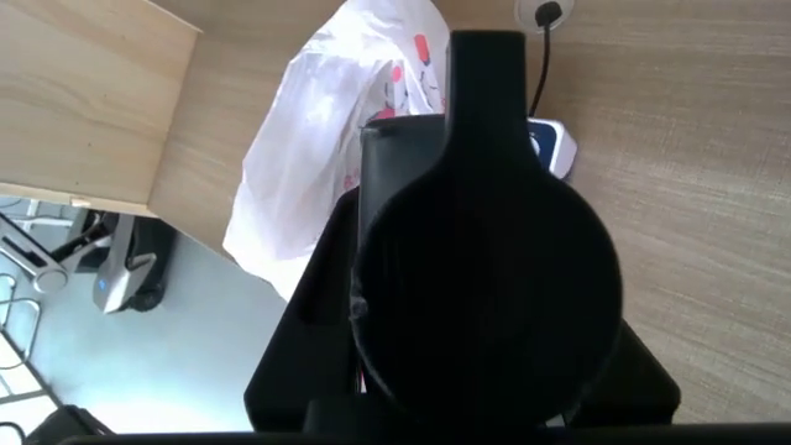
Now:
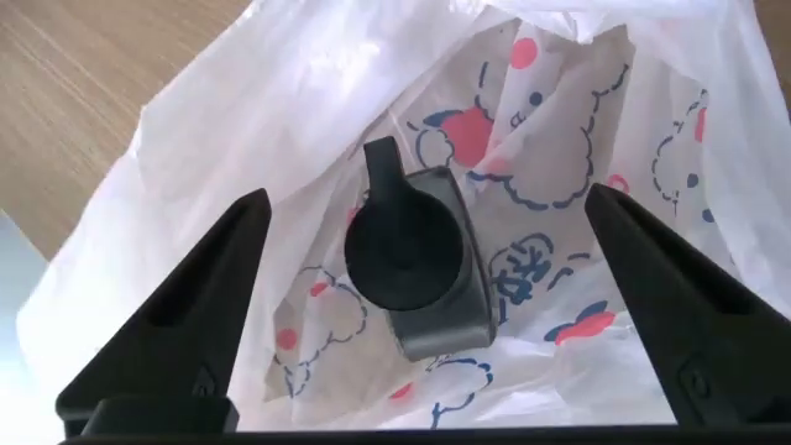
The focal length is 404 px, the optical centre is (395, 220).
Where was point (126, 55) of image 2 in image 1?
[230, 146]
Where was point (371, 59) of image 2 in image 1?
[330, 105]
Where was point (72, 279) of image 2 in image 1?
[236, 235]
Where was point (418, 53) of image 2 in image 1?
[351, 93]
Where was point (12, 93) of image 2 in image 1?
[186, 185]
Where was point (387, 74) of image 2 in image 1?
[341, 108]
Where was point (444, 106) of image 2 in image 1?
[372, 112]
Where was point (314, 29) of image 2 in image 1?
[303, 100]
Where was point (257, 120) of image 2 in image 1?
[292, 151]
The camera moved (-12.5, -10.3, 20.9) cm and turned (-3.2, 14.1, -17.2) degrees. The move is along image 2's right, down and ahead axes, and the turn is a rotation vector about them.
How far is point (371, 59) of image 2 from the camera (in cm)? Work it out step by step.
In image 1: (330, 105)
Lens distortion: small
Without the rotation = (330, 105) rotated by (3.2, -14.1, 17.2) degrees = (266, 41)
Parallax in x = 266 - 371 = -105 px
Pixels from centre = 266 - 395 = -129 px
Depth = (focal length × move right - pixels from centre × move ahead) / parallax = (404 × (-12.5) - (-129) × 20.9) / (-105) = (-5050 - (-2696.1)) / (-105) = -2353.9 / (-105) = 22.4 cm
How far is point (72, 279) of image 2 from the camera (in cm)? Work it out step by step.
In image 1: (236, 235)
Lens distortion: small
Without the rotation = (236, 235) rotated by (3.2, -14.1, 17.2) degrees = (114, 142)
Parallax in y = 142 - 279 = -137 px
Pixels from centre = 142 - 220 = -78 px
Depth = (focal length × move down - pixels from centre × move ahead) / parallax = (404 × (-10.3) - (-78) × 20.9) / (-137) = (-4161.2 - (-1630.2)) / (-137) = -2531 / (-137) = 18.5 cm
